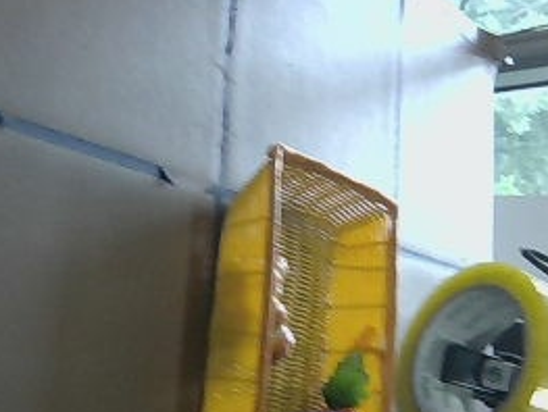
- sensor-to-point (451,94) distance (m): 1.251
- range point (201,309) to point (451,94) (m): 0.608
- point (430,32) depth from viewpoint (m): 1.218
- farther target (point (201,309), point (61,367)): point (201,309)
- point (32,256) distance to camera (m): 0.612
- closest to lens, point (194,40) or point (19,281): point (19,281)
